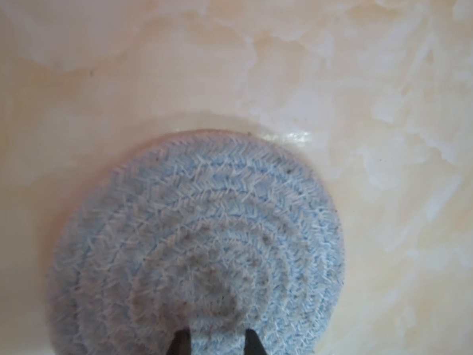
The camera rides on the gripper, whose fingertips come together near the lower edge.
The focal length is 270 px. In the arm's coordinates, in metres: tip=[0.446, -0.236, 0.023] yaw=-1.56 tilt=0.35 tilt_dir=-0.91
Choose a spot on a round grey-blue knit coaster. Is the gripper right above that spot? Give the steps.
Round grey-blue knit coaster: at (200, 224)
Spot straight below the gripper: (209, 331)
Gap right in the image ≈ -0.003 m
Gap up in the image ≈ 0.040 m
Image right, in the arm's axes = (cos(yaw), sin(yaw)) = (cos(-1.56), sin(-1.56)) = (0.011, -1.000)
Image up, in the arm's axes = (-sin(yaw), cos(yaw)) = (1.000, 0.011)
Move = gap right * image right + gap up * image up = -0.003 * (0.011, -1.000) + 0.040 * (1.000, 0.011) = (0.040, 0.003) m
Goal = tip + move = (0.446, -0.236) + (0.040, 0.003) = (0.486, -0.233) m
Length of the move = sqrt(0.040^2 + 0.003^2) = 0.040 m
Lined up (within 0.02 m)? 0.040 >= 0.02, so no
